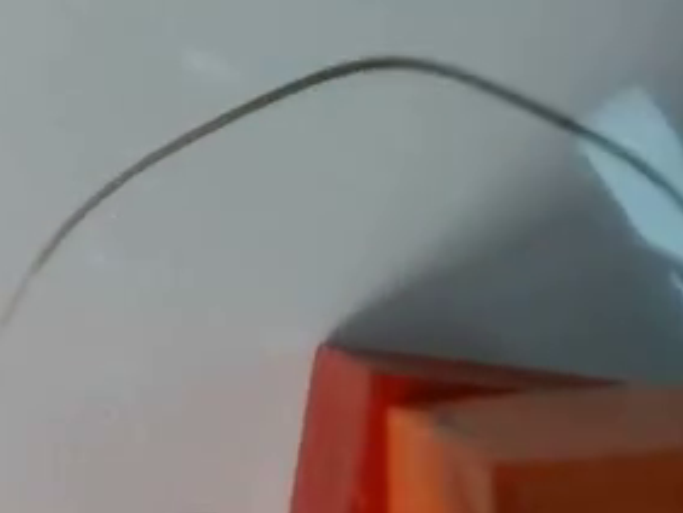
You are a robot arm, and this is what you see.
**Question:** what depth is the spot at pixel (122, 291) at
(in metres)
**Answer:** roughly 0.229 m

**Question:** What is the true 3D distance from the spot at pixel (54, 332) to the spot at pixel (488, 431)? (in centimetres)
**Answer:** roughly 9.1 cm

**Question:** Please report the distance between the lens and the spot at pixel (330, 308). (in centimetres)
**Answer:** roughly 23.4 cm

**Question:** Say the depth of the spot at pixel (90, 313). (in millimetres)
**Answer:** roughly 229 mm

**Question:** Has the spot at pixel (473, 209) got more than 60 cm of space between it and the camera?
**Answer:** no

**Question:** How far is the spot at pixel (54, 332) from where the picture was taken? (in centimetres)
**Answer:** roughly 22.8 cm

